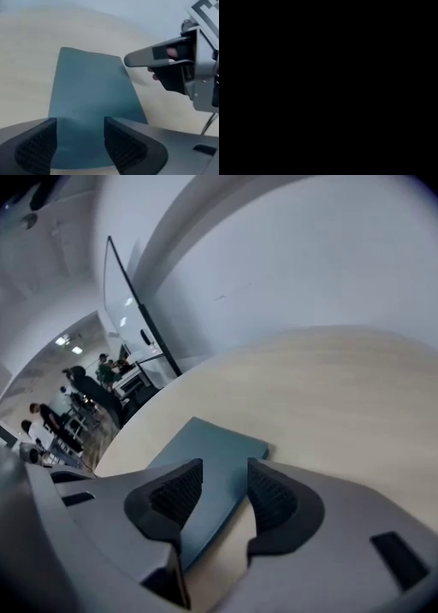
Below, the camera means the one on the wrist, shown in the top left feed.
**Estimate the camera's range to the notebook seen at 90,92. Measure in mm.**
145

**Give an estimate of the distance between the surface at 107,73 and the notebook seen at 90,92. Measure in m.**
0.097

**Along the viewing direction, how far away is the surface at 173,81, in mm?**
173

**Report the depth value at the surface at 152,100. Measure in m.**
0.240

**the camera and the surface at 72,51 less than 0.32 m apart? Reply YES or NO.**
YES.

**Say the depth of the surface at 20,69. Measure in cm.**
14.9

